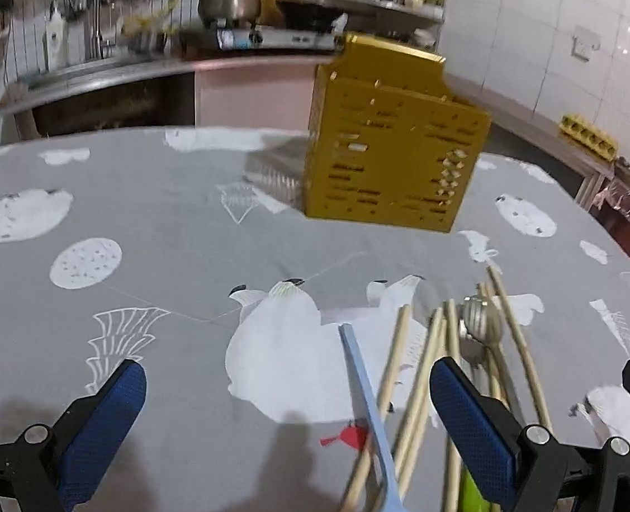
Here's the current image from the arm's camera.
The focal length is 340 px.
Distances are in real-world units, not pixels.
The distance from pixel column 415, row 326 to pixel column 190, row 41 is 1.34 metres.
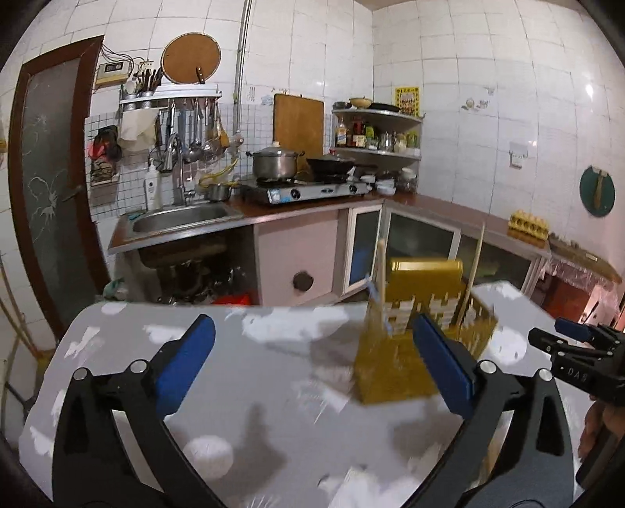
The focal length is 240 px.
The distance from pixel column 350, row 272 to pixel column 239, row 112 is 1.24 metres.
